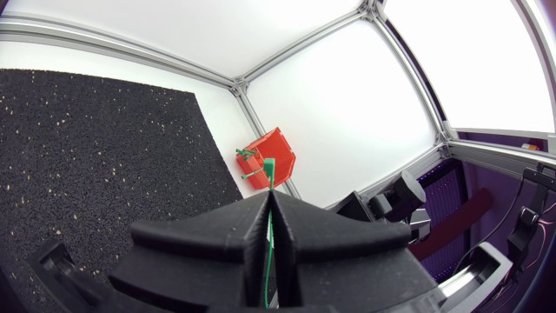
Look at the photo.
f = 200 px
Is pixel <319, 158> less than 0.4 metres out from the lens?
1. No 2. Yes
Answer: 1.
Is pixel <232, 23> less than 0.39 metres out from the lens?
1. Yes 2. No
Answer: 2.
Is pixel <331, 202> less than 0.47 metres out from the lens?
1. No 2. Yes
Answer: 1.
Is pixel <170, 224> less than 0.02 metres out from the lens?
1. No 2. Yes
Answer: 1.
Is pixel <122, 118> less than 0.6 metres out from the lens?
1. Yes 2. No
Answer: 1.
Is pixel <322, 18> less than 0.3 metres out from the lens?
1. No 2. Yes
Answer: 1.
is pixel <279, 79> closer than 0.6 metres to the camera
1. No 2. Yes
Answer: 1.
